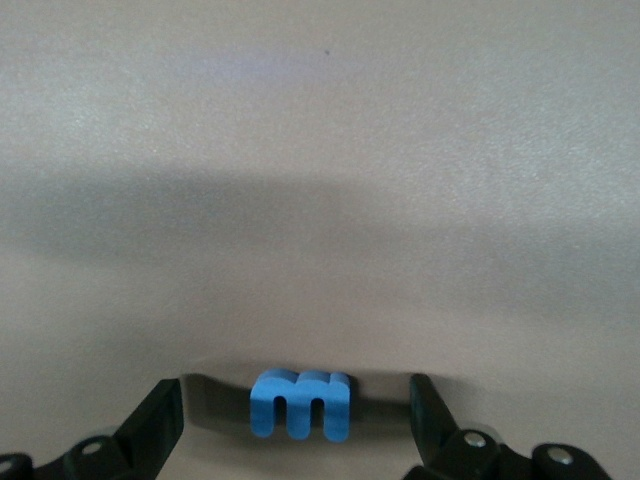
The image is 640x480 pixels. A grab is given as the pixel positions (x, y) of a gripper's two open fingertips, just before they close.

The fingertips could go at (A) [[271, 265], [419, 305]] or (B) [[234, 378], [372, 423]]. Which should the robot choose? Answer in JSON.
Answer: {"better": "B", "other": "misses"}

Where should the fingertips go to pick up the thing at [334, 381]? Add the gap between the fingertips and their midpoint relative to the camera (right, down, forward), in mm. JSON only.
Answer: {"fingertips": [[301, 456], [302, 343]], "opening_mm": 46, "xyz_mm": [-8, 60, 146]}

